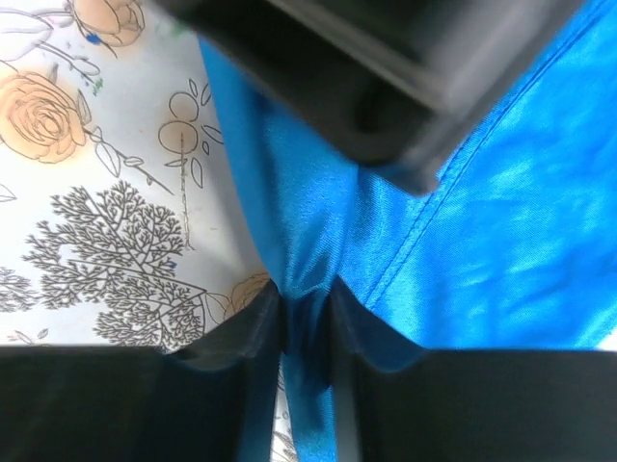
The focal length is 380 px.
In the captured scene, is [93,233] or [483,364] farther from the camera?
[93,233]

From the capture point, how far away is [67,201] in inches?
5.07

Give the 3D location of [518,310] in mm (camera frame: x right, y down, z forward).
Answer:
(98, 35, 176)

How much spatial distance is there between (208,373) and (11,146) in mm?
122

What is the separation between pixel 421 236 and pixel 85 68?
0.431ft

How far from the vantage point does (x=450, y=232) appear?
0.511 ft

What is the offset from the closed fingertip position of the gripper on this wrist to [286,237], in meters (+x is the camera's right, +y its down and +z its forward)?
(-0.006, -0.019, -0.031)

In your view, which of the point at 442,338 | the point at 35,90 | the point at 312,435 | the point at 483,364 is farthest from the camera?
the point at 442,338

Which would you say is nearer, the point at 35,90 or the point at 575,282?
the point at 35,90

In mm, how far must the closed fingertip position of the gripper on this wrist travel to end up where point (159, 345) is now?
66

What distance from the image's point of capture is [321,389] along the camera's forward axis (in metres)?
0.139

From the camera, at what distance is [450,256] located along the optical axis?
6.30 inches

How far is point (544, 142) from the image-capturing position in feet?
0.487

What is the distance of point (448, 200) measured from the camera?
0.150 m

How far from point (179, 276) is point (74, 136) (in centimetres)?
6.0

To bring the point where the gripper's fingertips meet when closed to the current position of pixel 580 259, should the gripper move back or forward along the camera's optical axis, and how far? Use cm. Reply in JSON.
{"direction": "forward", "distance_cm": 2.2}

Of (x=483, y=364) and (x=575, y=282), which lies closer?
(x=483, y=364)

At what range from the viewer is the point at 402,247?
15.3 centimetres

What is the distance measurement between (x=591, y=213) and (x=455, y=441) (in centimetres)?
17.6

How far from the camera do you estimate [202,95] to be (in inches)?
4.83

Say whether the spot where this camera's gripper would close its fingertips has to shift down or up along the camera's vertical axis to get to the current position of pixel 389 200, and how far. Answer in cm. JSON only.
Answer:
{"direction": "up", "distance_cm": 3.2}

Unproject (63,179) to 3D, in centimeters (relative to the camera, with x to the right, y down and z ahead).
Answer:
(-8.3, -1.9, 12.6)

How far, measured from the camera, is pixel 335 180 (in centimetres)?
11.8

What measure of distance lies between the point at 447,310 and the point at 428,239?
0.125ft

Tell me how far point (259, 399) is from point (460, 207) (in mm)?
113

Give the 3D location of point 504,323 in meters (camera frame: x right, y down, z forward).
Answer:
(0.092, 0.042, 0.178)

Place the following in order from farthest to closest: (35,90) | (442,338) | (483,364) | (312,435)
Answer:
(442,338), (312,435), (35,90), (483,364)
